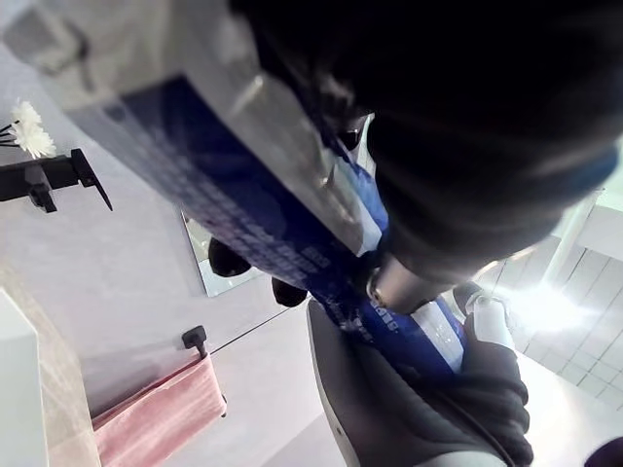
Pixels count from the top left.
- Let me know the depth of the spot at x=377, y=305. Give it in cm.
= 11.1
- The spot at x=413, y=239 from the spot at x=328, y=93, distance (cm)?
= 4.1
- Determine whether the spot at x=349, y=363 or the spot at x=328, y=93 is closer to the camera.
= spot at x=328, y=93
- is the spot at x=187, y=371 closer than 40 centimetres to the camera
True or false?
= false
- So how far away from us is the spot at x=56, y=295 in this picture (cm)?
= 54.8
- dist the spot at x=187, y=371 to the spot at x=422, y=293 (cm)?
= 86.0
- the camera and the spot at x=422, y=293 more than 13 centimetres apart? True or false?
= false
- Is the gap between the camera and the spot at x=413, y=239 smaller than 5 centimetres? True or false?
= false
